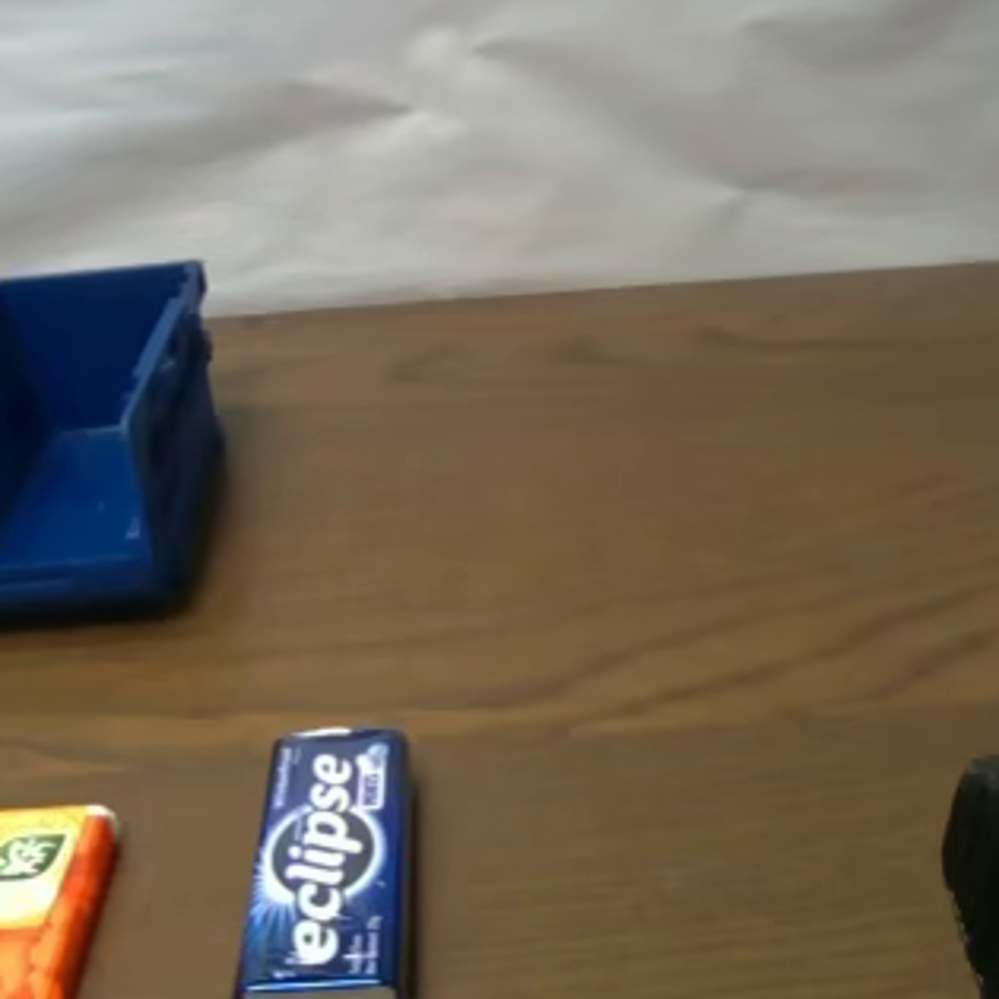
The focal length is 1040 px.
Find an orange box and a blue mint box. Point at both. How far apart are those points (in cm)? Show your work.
Orange box: pixel (42, 851), depth ≈ 27.6 cm
Blue mint box: pixel (331, 870), depth ≈ 25.8 cm
Offset in the image plane ≈ 8.0 cm
Depth offset = 27.6 - 25.8 = 1.8 cm
Distance = √(offset in the image plane² + depth offset²) = √(8.0² + 1.8²) = 8.2 cm
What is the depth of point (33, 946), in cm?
25.3
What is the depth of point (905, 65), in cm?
55.7
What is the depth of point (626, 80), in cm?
54.9
